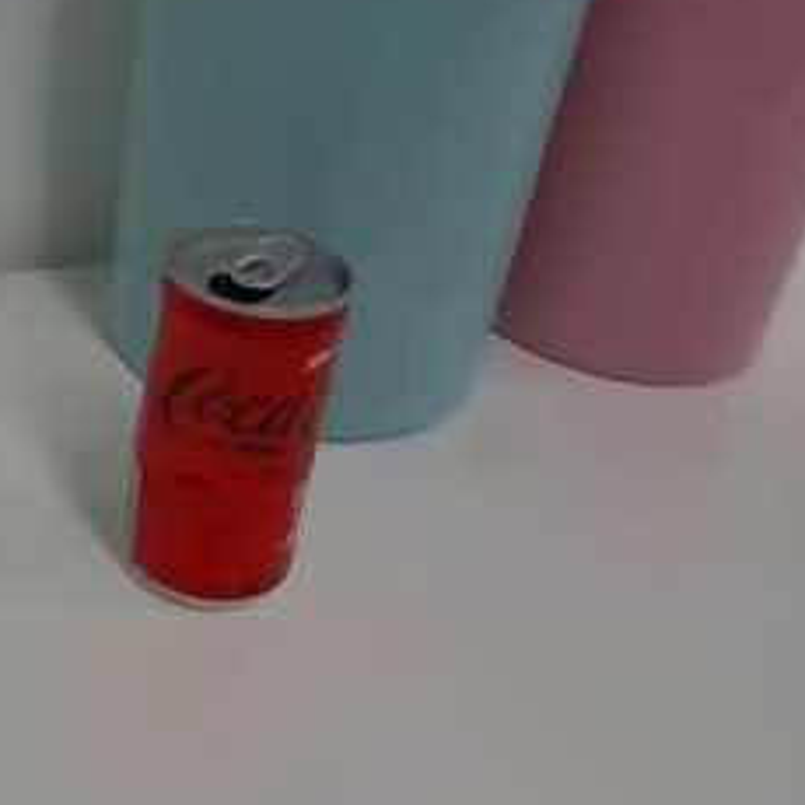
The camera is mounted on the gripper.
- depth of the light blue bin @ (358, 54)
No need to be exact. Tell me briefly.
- About 0.42 m from the camera.
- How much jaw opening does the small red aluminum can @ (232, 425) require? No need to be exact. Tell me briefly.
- Somewhere near 0.05 m.
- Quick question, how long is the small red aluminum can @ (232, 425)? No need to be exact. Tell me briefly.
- Roughly 0.11 m.
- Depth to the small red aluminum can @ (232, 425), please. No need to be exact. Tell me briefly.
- Somewhere near 0.37 m.
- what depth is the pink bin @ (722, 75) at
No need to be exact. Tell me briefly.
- 0.52 m.
